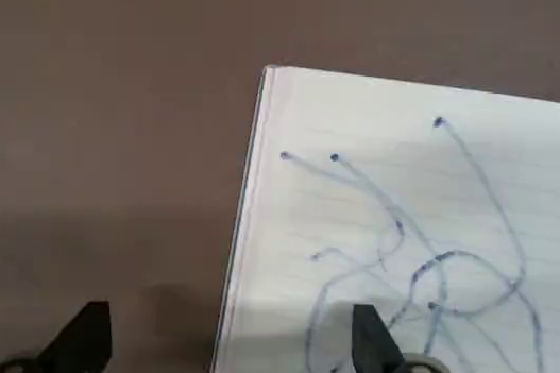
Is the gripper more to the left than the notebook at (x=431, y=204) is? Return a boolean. True
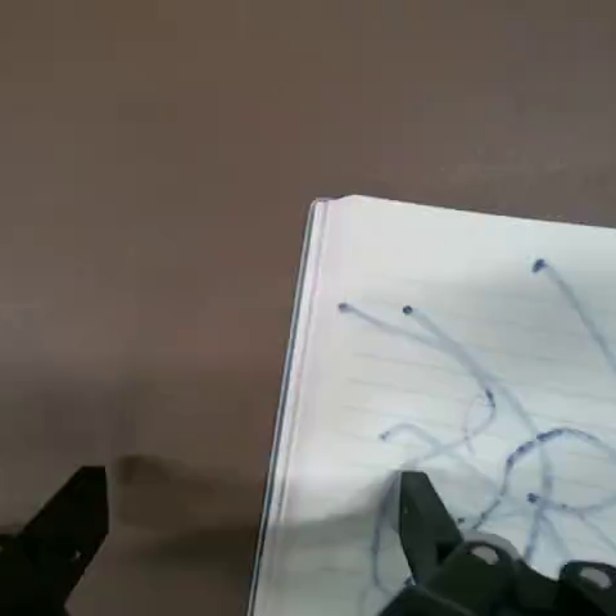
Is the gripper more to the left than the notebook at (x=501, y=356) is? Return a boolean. True
